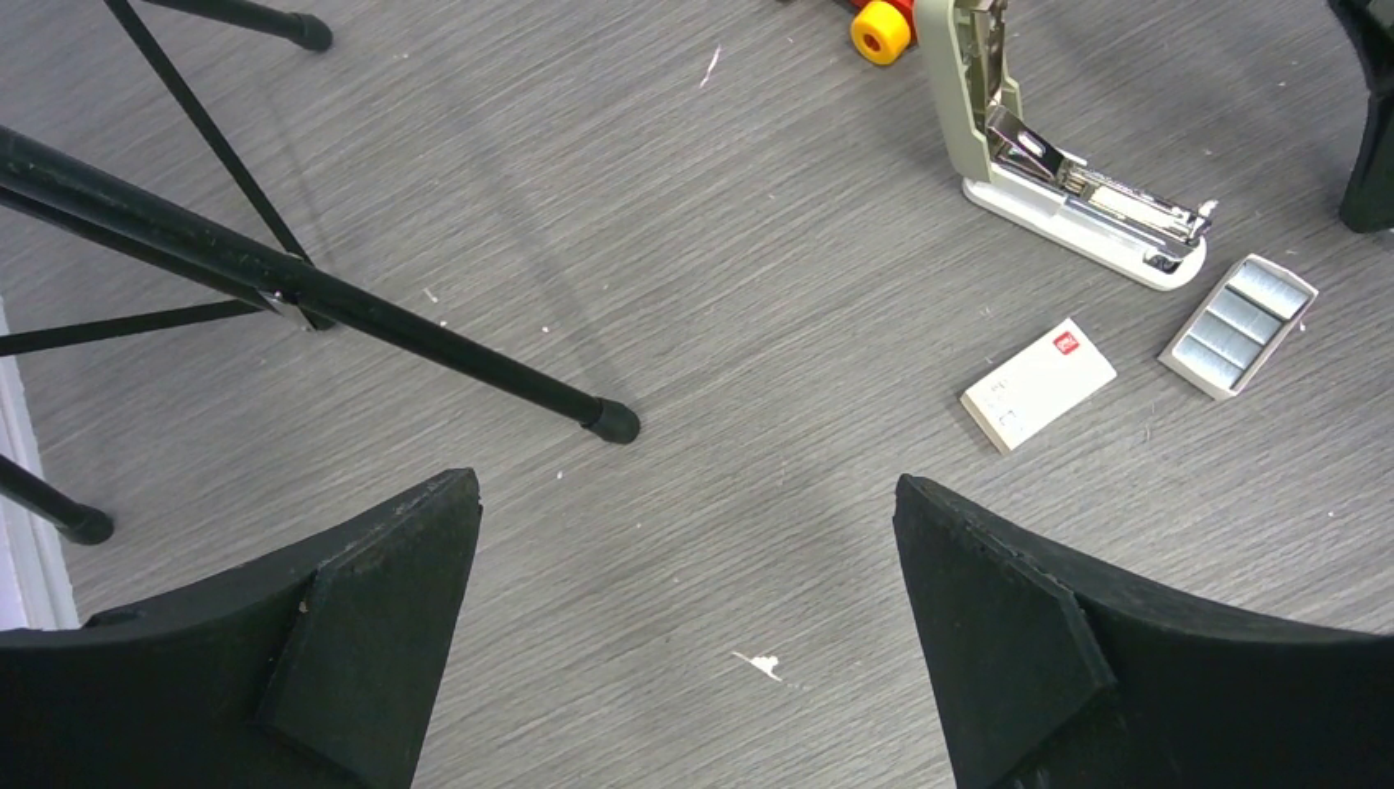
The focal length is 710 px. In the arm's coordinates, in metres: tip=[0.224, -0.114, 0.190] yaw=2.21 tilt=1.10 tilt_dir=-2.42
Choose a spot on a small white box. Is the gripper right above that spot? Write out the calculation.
Small white box: at (1038, 382)
Spot straight below the gripper: (754, 521)
Gap right in the image ≈ 0.122 m
Gap up in the image ≈ 0.055 m
Image right, in the arm's axes = (cos(yaw), sin(yaw)) = (cos(2.21), sin(2.21)) = (-0.597, 0.803)
Image up, in the arm's axes = (-sin(yaw), cos(yaw)) = (-0.803, -0.597)
Move = gap right * image right + gap up * image up = 0.122 * (-0.597, 0.803) + 0.055 * (-0.803, -0.597) = (-0.117, 0.065) m
Goal = tip + move = (0.224, -0.114) + (-0.117, 0.065) = (0.107, -0.049) m
Length of the move = sqrt((-0.117)^2 + 0.065^2) = 0.134 m
Lined up (within 0.02 m)? 0.134 >= 0.02, so no
